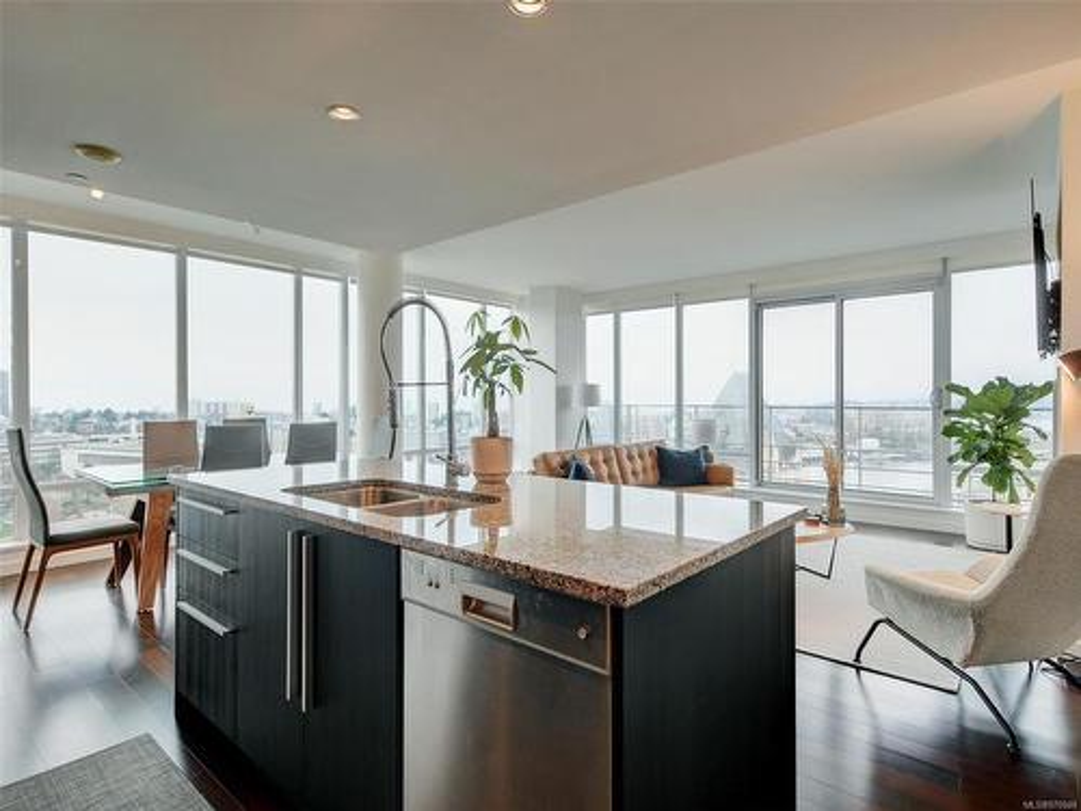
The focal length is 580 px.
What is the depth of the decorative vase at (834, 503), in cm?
389.6
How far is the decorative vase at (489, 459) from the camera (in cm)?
212.5
